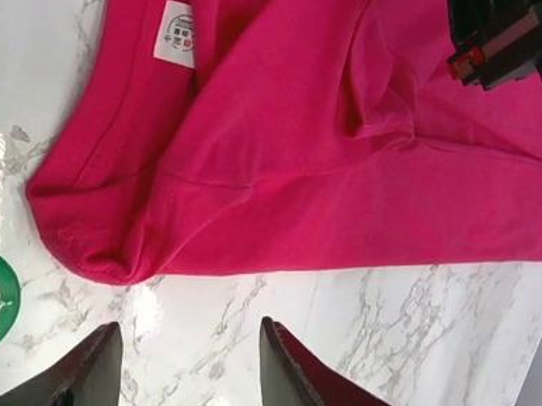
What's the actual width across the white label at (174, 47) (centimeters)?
1.7 centimetres
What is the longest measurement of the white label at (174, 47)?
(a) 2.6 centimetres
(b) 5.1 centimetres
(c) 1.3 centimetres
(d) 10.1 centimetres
a
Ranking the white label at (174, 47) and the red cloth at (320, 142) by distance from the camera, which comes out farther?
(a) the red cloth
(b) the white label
a
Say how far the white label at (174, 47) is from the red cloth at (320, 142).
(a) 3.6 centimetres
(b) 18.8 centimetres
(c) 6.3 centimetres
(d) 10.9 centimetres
d
